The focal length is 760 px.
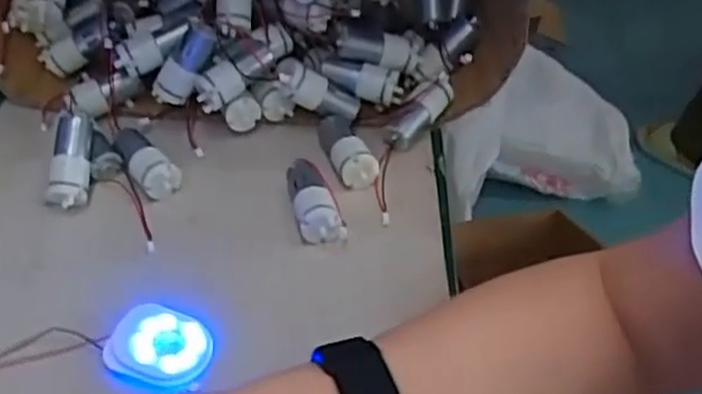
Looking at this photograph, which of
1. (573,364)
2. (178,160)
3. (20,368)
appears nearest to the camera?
(573,364)

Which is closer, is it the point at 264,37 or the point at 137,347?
the point at 137,347

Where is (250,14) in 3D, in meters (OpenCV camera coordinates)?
(-0.076, -0.136, 0.562)

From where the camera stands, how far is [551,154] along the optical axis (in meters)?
1.63

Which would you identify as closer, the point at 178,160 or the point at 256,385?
the point at 256,385

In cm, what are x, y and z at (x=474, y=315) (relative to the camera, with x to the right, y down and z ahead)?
(5.6, 5.4, 35.0)

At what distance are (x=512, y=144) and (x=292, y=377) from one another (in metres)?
1.37

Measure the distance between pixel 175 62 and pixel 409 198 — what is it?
19.1 cm

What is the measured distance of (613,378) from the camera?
0.34 meters

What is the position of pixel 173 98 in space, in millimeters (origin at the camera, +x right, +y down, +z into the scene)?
(-131, -72, 550)

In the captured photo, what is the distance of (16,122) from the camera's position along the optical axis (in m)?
0.56

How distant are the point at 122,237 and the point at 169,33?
0.15m

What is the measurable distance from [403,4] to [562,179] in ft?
3.63

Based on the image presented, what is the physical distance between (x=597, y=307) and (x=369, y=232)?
7.26 inches

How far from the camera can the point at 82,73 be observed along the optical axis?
1.958ft

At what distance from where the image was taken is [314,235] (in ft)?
1.60

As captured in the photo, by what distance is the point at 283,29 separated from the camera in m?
0.58

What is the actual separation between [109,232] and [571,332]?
29.9 centimetres

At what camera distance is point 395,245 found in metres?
0.50

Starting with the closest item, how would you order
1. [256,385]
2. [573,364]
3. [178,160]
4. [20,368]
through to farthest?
[256,385] → [573,364] → [20,368] → [178,160]

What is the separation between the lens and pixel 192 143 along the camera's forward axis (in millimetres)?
554

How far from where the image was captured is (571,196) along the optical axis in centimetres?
165.1

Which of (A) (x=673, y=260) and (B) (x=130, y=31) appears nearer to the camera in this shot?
(A) (x=673, y=260)
